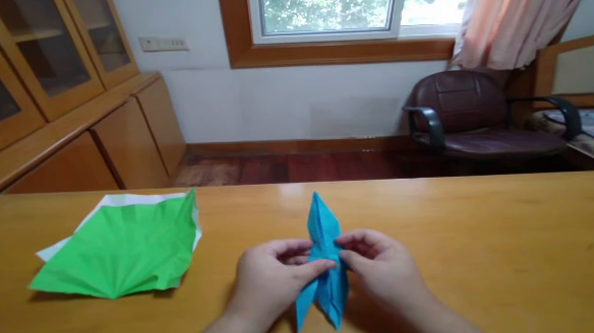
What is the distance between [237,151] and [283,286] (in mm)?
1718

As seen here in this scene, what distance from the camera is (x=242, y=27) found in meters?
1.468

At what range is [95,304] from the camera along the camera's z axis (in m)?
0.403

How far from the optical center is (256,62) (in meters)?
1.641

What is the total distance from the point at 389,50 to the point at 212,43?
91.8cm

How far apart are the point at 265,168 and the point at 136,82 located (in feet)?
2.994

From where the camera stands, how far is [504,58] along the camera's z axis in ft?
5.225

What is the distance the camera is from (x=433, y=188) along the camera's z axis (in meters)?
0.635

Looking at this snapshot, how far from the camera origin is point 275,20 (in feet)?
15.731

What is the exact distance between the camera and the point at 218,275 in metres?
0.440

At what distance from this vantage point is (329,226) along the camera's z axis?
403 millimetres

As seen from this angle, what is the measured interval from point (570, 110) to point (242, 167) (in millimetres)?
1583

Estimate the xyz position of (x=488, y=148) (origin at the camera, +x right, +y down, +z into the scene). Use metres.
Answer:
(0.786, -0.106, 1.363)

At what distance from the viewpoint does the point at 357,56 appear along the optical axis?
1.657 m

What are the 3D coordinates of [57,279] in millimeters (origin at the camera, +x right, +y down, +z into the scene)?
(-305, 190, 402)

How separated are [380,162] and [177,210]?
152.8 cm

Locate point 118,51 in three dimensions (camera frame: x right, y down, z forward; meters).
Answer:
(-0.914, -0.784, 1.508)

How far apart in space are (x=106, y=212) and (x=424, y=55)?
1771 mm
